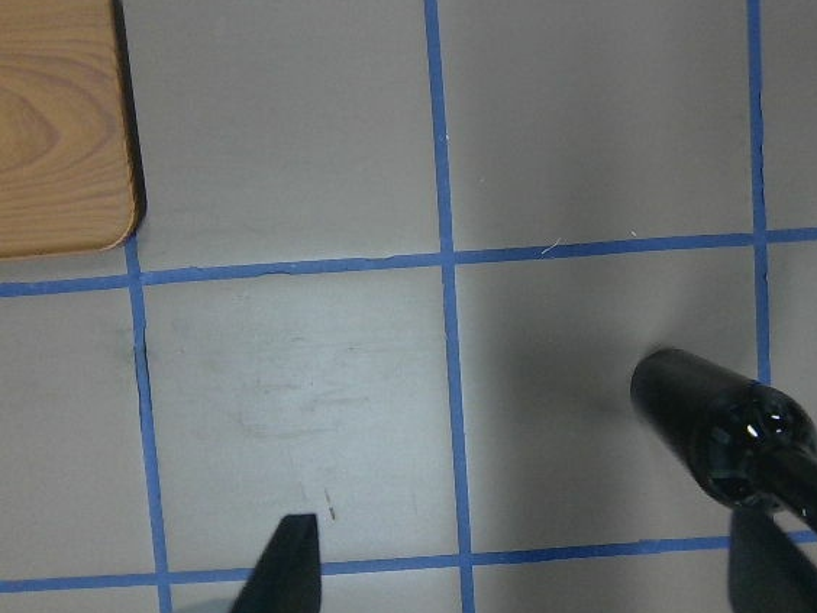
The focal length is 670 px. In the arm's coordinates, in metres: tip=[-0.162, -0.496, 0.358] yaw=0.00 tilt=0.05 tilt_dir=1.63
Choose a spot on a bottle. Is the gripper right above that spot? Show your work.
Bottle: pixel (745, 439)
Going straight down, the gripper lands at: (485, 335)
Offset right in the image ≈ 0.132 m
Offset up in the image ≈ -0.035 m
Image right, in the arm's axes = (cos(yaw), sin(yaw)) = (cos(0.00), sin(0.00)) = (1.000, 0.000)
Image up, in the arm's axes = (-sin(yaw), cos(yaw)) = (0.000, 1.000)
Move = offset right · image right + offset up · image up = 0.132 · (1.000, 0.000) + (-0.035) · (0.000, 1.000) = (0.132, -0.035) m
Target = tip + move = (-0.162, -0.496) + (0.132, -0.035) = (-0.030, -0.531) m
Distance to move = √(0.132² + (-0.035)²) = 0.137 m
Lined up (within 0.02 m)? 0.137 ≥ 0.02, so no
